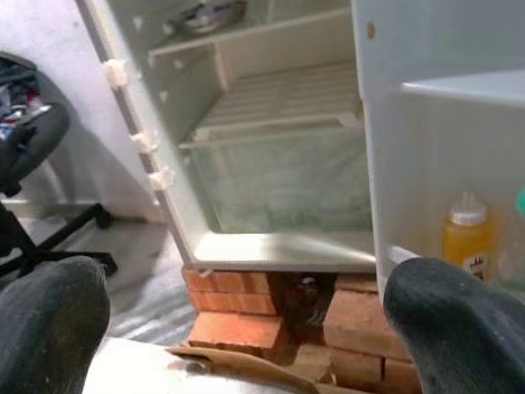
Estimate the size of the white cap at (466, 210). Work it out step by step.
Physical size ≈ 3.3 cm
Edge pixels: (456, 202), (480, 223)
Size in the image = √((480 - 456)² + (223 - 202)²) = 32 px
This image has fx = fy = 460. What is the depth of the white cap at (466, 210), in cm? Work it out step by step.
Distance = focal length × physical size / size in the image = 460 × 3.3 / 32 = 47.4 cm
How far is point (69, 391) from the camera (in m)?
0.082
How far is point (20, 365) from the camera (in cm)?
6.3
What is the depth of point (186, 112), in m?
0.842
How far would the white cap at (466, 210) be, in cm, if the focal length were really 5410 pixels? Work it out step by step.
Distance = focal length × physical size / size in the image = 5410 × 3.3 / 32 = 557.9 cm
